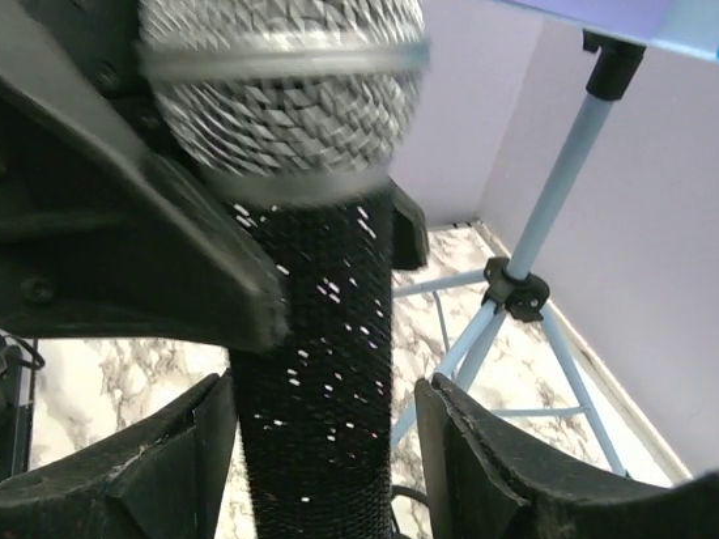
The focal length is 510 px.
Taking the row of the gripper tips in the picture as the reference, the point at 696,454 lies below it.
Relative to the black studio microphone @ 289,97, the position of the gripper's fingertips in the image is lower.
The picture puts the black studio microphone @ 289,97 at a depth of 8 centimetres.
